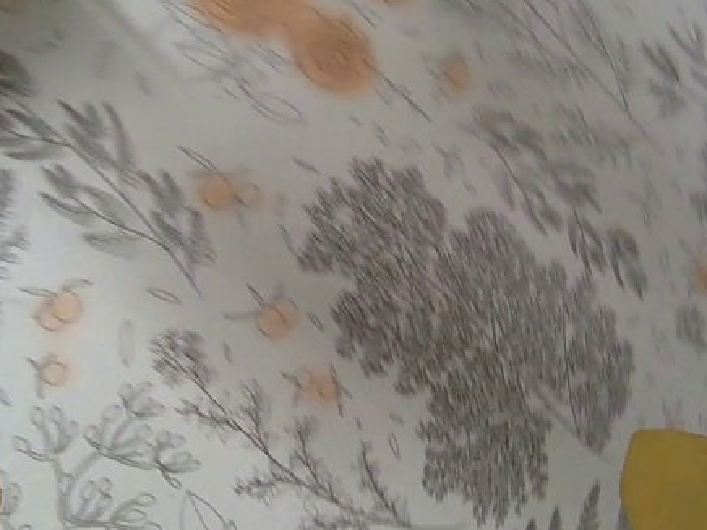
Distance of the surface at [589, 252] from camera < 60 centimeters? Return JSON. -> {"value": true}
I want to know how far the surface at [158, 200] is from the surface at [164, 99]. Give it in centimeters. Round it. Return JSON. -> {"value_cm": 3}
Distance of the surface at [10, 373] from the lens, in centimeters? Round it. Return JSON. -> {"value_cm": 18}
Camera-to-surface at [164, 258] range, in centimeters? Round it. Return JSON. -> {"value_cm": 20}
